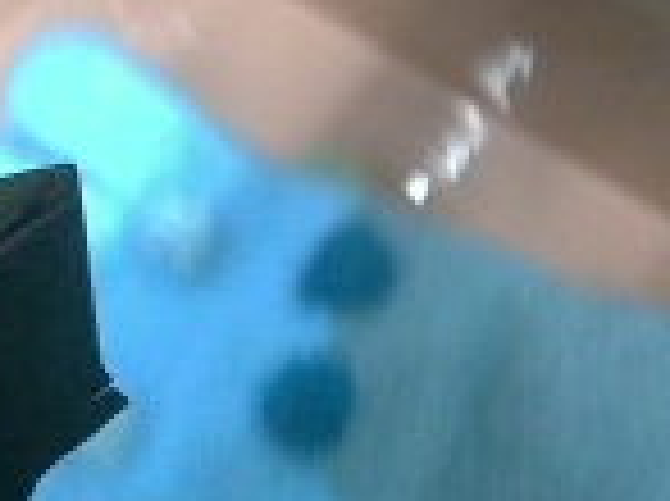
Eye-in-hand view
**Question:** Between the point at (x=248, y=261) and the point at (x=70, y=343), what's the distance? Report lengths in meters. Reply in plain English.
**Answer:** The point at (x=70, y=343) lies at a distance from the point at (x=248, y=261) of about 0.066 meters.

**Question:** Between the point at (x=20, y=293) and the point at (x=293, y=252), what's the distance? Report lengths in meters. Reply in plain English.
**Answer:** The point at (x=293, y=252) lies at a distance from the point at (x=20, y=293) of about 0.074 meters.

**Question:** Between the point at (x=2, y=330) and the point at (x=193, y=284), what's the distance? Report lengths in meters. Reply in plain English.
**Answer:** The point at (x=193, y=284) lies at a distance from the point at (x=2, y=330) of about 0.073 meters.

